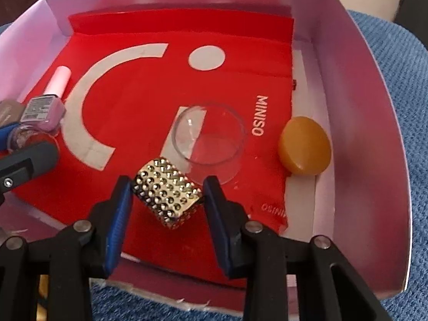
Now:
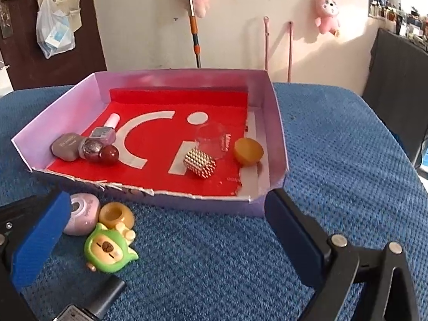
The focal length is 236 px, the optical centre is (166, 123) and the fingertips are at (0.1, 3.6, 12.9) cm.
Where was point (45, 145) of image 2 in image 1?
out of view
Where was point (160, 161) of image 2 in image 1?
[137, 152]
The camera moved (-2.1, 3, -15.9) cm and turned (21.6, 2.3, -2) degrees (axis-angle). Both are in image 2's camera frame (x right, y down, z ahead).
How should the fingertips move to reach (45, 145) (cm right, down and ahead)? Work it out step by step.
Match in image 1: out of view, so can't triangulate
Depth by eye ≈ 31.9 cm
Right of the camera ≈ -18.2 cm
Down from the camera ≈ 3.3 cm
From the fingertips = (right, down, depth) - fingertips = (-18.2, 3.3, 31.9) - (0.1, 3.6, 12.9) = (-18.3, -0.3, 19.0) cm
Between the fingers? no
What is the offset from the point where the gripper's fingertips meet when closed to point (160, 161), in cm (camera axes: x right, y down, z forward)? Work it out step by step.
Match in image 1: (137, 152)
Lens distortion: small
With the camera's turn undone = (137, 152) rotated by (-21.6, -2.3, 2) degrees = (120, 251)
Disparity in y = 251 - 161 = 90 px
Pixels from centre = 251 - 123 = 128 px
Depth = (focal length * move down - pixels from centre * move ahead) / disparity = (236 * 3 - 128 * (-15.9)) / 90 = (708 - (-2035.2)) / 90 = 2743.2 / 90 = 30.5 cm
Right of the camera = (x - centre x) * depth / focal length = (160 - 166) * 30.5 / 236 = -0.8 cm
Down from the camera = (y - centre y) * depth / focal length = (161 - 123) * 30.5 / 236 = 4.9 cm
From the fingertips = (right, down, depth) - fingertips = (-0.8, 4.9, 30.5) - (0.1, 3.6, 12.9) = (-0.9, 1.3, 17.6) cm
Between the fingers? no
